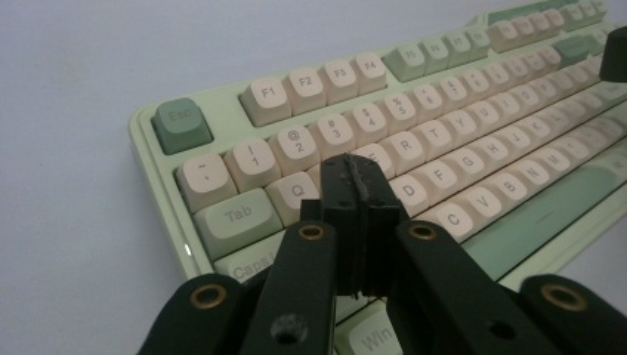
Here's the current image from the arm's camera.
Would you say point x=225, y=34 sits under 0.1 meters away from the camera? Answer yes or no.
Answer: no
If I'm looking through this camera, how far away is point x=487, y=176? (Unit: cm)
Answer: Approximately 14.9 centimeters.
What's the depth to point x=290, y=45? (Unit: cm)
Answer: Somewhere near 22.2 centimeters.
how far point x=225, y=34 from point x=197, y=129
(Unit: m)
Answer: Looks like 0.123 meters.
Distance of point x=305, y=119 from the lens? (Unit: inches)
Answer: About 5.7 inches.
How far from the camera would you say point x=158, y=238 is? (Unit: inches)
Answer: Around 5.3 inches.
